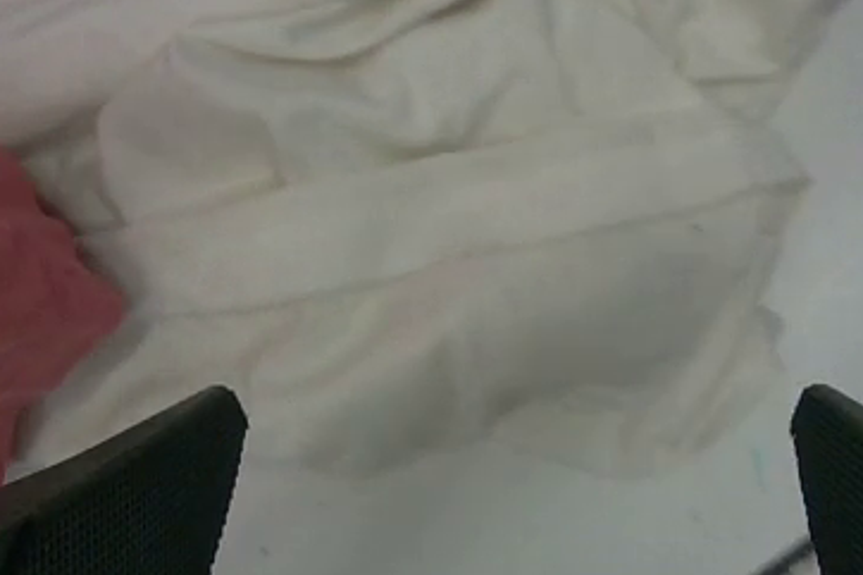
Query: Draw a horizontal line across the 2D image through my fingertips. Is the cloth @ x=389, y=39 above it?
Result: Yes.
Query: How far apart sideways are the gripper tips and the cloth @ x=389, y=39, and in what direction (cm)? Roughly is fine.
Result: Left: 4 centimeters.
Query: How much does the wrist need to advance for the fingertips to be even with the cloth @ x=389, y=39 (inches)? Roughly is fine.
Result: 6 inches.
